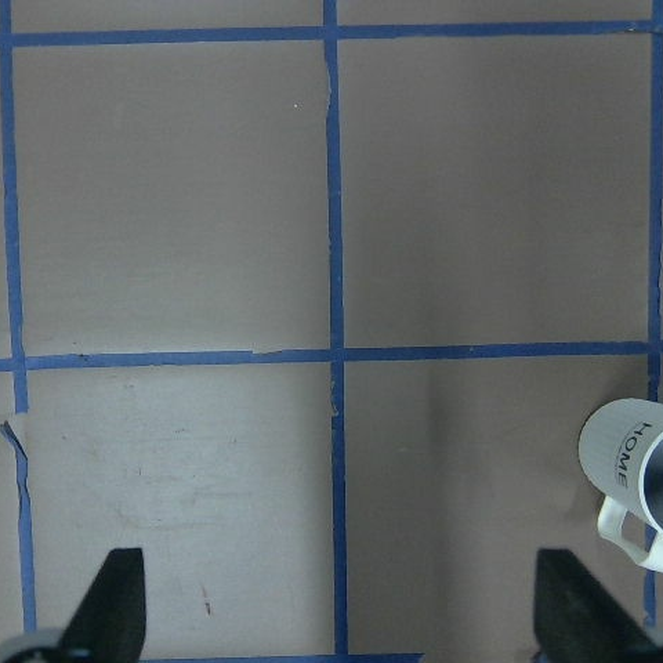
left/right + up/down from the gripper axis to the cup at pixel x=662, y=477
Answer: right 10.6 inches, then down 3.4 inches
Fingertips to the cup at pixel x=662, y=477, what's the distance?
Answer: 16.6 inches
